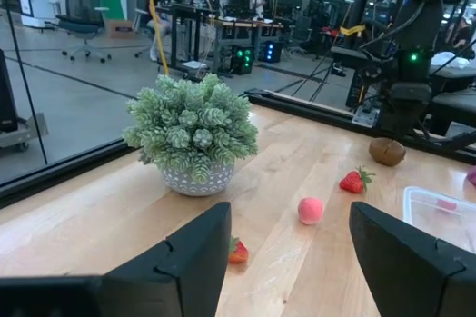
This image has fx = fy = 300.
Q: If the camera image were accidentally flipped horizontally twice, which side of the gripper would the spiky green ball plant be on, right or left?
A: left
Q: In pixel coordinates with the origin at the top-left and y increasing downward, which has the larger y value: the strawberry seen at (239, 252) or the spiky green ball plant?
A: the strawberry
